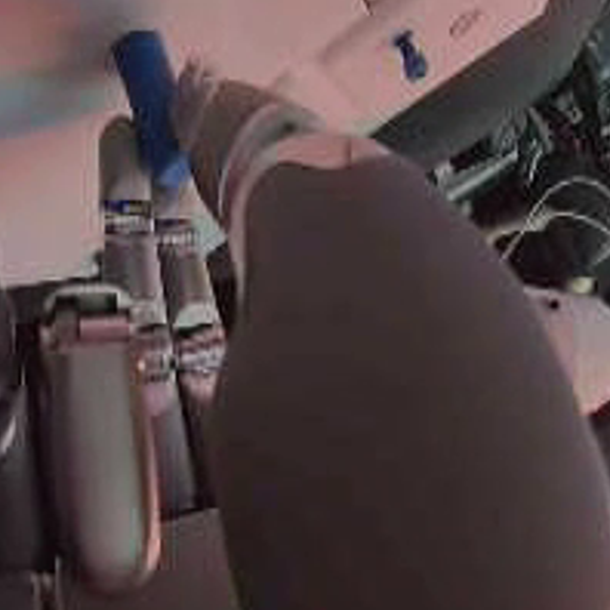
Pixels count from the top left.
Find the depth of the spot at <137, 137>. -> 12.4 centimetres
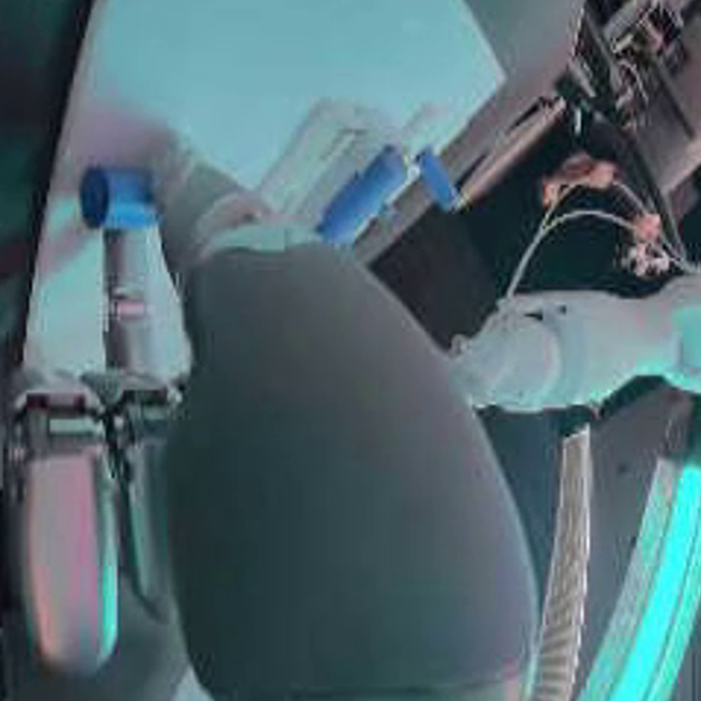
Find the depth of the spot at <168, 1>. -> 6.7 centimetres
